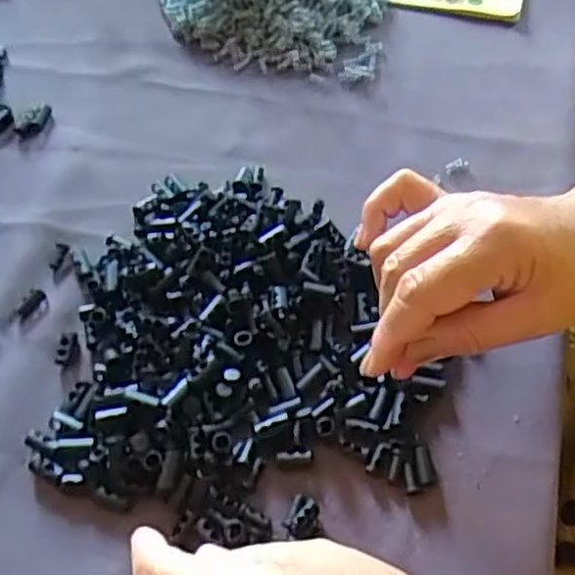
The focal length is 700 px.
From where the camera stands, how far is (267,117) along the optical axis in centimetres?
48.3

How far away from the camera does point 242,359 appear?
380mm

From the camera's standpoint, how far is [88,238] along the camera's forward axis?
44.4 cm

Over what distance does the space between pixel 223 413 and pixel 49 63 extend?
1.030 feet

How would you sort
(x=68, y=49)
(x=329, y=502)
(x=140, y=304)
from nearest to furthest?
(x=329, y=502) < (x=140, y=304) < (x=68, y=49)

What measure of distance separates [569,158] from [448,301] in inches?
8.16

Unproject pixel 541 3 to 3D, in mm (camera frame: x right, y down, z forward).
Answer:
(192, -216, 506)

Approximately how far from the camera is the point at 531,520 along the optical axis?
1.091 feet

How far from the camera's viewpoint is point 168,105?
19.76 inches

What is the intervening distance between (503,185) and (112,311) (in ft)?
0.815

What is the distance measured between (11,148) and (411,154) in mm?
269

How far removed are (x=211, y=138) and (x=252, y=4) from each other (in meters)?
0.112

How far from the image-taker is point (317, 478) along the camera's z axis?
0.352 metres

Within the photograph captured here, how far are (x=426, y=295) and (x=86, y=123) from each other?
31.0cm

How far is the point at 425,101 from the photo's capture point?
475 mm

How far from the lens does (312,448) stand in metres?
0.360

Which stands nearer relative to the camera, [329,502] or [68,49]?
[329,502]

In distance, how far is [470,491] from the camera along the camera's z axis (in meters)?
0.340

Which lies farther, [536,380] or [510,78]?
[510,78]

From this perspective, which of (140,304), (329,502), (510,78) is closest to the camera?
(329,502)

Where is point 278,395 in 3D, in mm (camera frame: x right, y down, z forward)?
(-4, 57, 374)

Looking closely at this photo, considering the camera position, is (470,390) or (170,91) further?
(170,91)

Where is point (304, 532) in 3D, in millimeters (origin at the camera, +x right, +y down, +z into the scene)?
(9, 116, 337)
